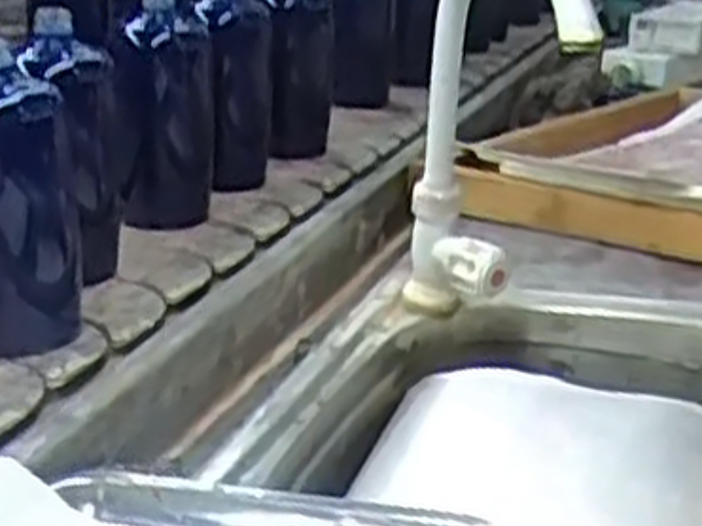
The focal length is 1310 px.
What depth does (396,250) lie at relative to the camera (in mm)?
1204

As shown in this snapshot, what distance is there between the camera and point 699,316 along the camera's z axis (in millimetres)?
981

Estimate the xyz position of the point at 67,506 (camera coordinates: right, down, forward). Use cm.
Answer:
(-14.4, 12.4, 67.5)

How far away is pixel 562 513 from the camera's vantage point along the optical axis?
0.798 meters

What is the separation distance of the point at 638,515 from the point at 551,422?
118mm

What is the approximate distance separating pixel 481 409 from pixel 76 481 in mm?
330

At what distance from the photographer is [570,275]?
3.488ft

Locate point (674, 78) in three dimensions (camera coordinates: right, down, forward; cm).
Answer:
(48.2, -27.6, 192.5)

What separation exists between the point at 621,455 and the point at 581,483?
0.153ft

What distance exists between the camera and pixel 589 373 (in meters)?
1.014

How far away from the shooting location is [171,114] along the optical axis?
1.129 metres

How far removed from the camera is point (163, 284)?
3.248 ft

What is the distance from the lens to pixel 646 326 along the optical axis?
984 mm

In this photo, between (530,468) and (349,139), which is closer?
(530,468)

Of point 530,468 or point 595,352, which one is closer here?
point 530,468

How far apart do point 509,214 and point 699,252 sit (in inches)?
9.09

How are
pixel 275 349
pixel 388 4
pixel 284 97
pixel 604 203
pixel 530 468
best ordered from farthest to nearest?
pixel 388 4 → pixel 284 97 → pixel 604 203 → pixel 275 349 → pixel 530 468

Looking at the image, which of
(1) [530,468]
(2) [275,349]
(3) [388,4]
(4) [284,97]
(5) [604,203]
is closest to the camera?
(1) [530,468]

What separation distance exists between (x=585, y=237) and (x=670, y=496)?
39.1 centimetres

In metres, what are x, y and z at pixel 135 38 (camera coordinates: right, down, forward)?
(-0.175, -0.182, 1.090)

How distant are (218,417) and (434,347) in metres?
0.183

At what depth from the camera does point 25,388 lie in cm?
78.5

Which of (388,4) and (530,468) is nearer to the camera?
(530,468)
